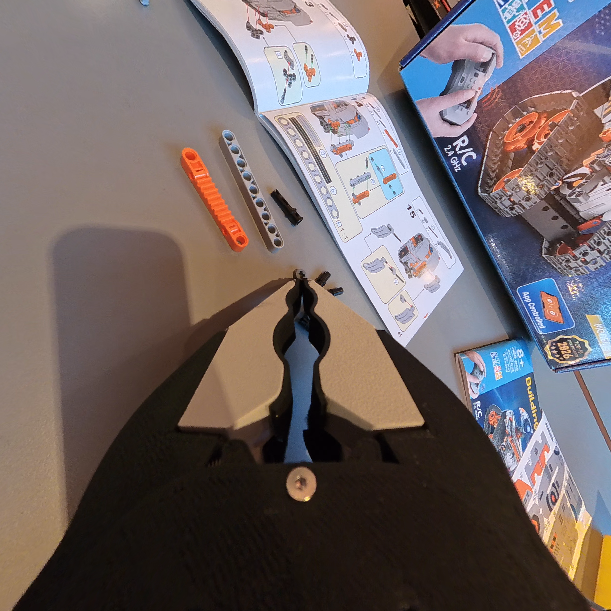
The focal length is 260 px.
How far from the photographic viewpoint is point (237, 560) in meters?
0.04

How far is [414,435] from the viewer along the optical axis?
0.205 feet

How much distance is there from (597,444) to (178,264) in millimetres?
525

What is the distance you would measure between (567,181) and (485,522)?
26.5cm

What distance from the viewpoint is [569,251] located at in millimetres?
213

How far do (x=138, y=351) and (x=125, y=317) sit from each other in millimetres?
16

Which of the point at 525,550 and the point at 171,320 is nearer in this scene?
the point at 525,550

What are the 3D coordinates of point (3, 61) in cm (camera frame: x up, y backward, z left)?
(10.0, -10.5, 12.4)

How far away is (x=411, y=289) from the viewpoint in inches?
8.06

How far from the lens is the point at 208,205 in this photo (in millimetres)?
134

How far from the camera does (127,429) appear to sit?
0.06 meters

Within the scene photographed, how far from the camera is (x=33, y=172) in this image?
103mm

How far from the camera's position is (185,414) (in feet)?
0.22

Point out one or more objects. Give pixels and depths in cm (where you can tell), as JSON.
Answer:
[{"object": "blue kit box", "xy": [529, 198], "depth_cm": 21.1}, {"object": "smaller booklet", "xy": [516, 413], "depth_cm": 24.2}, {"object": "small grey pin", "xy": [300, 273]}, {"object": "grey table", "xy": [99, 132], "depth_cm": 11.8}, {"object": "orange toothed beam", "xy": [213, 198], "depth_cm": 13.3}, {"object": "open instruction booklet", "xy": [363, 198], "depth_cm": 19.2}]

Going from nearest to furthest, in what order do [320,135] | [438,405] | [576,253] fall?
[438,405]
[320,135]
[576,253]

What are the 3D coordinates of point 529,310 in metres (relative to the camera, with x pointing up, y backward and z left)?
(-0.005, -0.242, -0.211)

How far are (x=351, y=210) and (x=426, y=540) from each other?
7.01 inches

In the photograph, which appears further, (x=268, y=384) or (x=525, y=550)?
(x=268, y=384)
